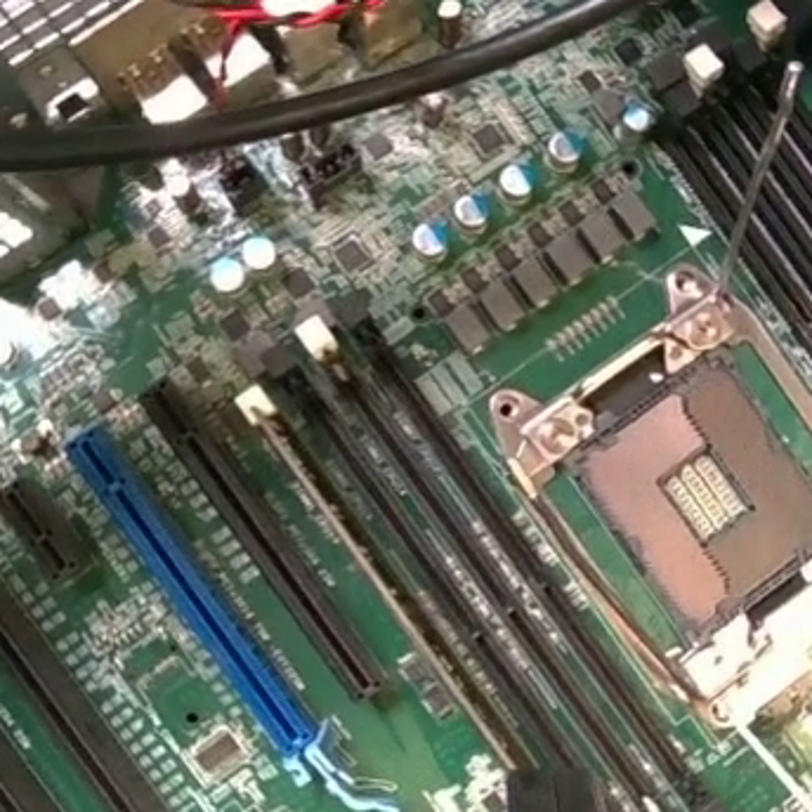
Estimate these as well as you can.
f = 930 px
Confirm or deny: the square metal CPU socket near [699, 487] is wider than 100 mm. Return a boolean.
False
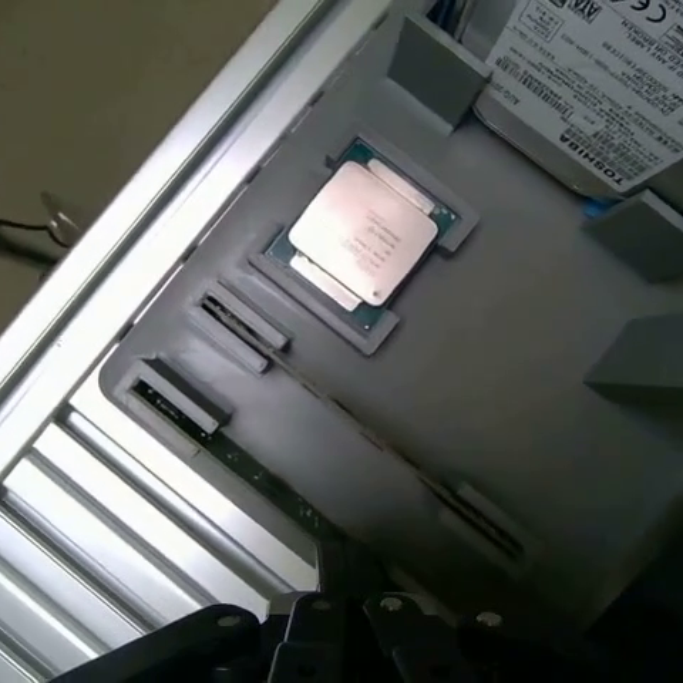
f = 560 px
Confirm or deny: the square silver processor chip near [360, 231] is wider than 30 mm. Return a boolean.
True
